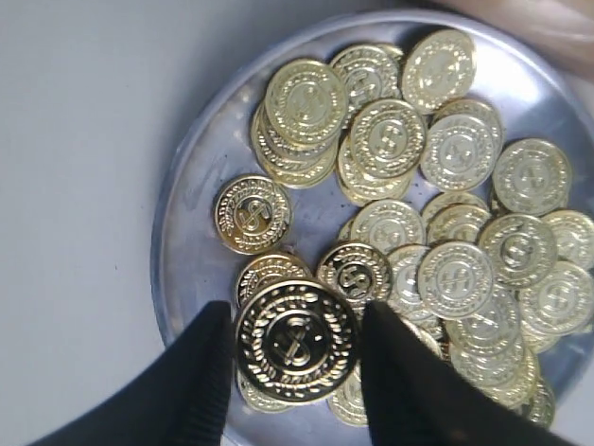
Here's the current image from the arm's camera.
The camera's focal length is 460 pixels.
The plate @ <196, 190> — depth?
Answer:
It's 7.4 inches away.
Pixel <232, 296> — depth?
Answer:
It's 7.8 inches away.
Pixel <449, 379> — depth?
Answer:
It's 3.3 inches away.
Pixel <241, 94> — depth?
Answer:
It's 7.1 inches away.
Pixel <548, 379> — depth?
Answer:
It's 8.4 inches away.
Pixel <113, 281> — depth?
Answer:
It's 7.7 inches away.
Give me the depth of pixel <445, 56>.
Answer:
Depth: 7.3 inches.
